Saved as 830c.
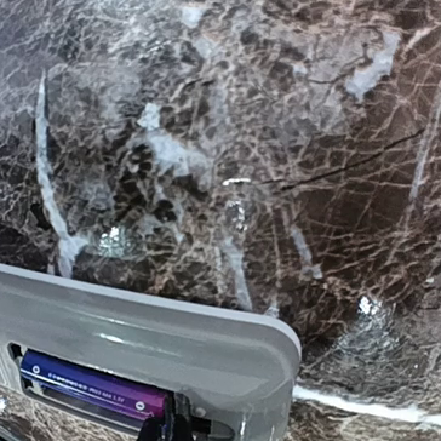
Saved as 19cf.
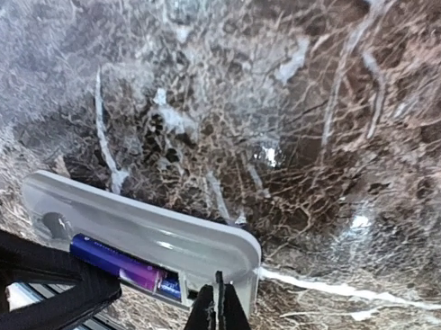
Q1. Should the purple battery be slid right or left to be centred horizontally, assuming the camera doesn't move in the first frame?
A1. right

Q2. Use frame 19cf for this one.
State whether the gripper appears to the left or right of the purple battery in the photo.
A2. right

